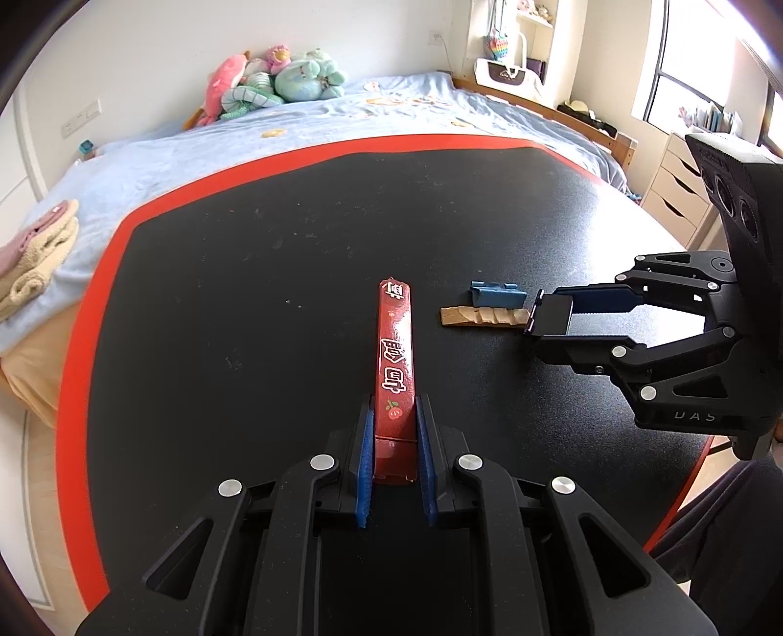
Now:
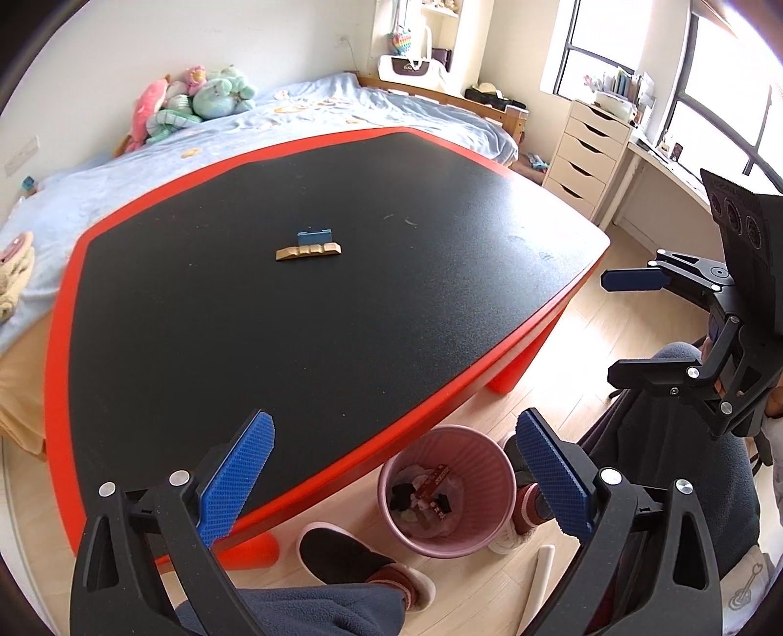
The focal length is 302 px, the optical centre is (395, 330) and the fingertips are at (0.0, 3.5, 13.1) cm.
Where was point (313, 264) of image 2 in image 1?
[499, 339]
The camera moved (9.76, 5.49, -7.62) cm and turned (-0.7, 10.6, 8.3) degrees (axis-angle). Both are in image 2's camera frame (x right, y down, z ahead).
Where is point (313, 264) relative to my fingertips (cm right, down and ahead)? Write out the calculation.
Same point in image 1: (499, 339)
Lens distortion: small
Corrected for the turn = (499, 339) rotated by (0.7, -10.6, -8.3) degrees = (440, 324)
Shift in x = 440 − 313 = 127 px
Pixels from centre = 440 − 395 = 45 px
Depth = (focal length × move right − pixels from centre × move ahead) ÷ shift = (302 × 9.76 − 45 × (-7.62)) ÷ 127 = (2947.52 − (-342.9)) ÷ 127 = 3290.42 ÷ 127 = 25.9 cm
Right of the camera ≈ -7.3 cm
Down from the camera ≈ -6.0 cm
From the fingertips = (right, down, depth) − fingertips = (-7.3, -6.0, 25.9) − (0.0, 3.5, 13.1) = (-7.3, -9.5, 12.8) cm
Between the fingers? no
